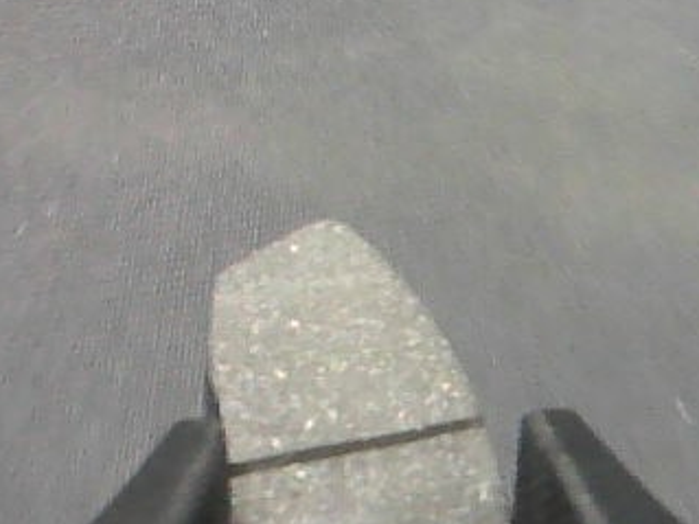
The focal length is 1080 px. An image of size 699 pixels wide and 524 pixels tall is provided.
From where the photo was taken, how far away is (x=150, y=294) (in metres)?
0.265

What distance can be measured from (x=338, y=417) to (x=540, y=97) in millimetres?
204

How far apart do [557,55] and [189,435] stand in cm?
23.2

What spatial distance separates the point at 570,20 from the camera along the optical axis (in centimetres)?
32.3

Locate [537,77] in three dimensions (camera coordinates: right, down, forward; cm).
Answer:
(5.4, -5.3, 31.2)

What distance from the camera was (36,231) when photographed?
26.6cm

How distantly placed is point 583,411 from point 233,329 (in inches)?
6.32

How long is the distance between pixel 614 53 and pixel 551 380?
4.17 inches

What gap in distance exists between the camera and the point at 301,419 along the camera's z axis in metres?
0.124

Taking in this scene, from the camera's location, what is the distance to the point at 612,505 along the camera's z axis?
0.097 m

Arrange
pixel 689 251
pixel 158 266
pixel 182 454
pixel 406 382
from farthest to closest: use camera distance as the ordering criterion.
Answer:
1. pixel 689 251
2. pixel 158 266
3. pixel 406 382
4. pixel 182 454

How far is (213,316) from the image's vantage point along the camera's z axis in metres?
0.137

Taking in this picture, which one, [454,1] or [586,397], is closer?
[586,397]

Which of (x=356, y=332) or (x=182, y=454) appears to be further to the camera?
(x=356, y=332)

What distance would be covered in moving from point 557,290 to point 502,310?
0.056ft

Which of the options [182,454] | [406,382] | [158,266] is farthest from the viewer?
[158,266]

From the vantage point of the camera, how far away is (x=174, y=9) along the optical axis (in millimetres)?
297

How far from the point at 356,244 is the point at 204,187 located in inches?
5.33

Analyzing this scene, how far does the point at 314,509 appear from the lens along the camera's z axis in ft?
0.383

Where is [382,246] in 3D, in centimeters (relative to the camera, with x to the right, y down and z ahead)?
(0.8, -0.4, 28.1)

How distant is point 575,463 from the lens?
0.345 ft

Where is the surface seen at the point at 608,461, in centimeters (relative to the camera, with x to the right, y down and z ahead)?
(2.5, 1.9, 10.7)

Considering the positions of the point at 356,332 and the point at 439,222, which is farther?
the point at 439,222
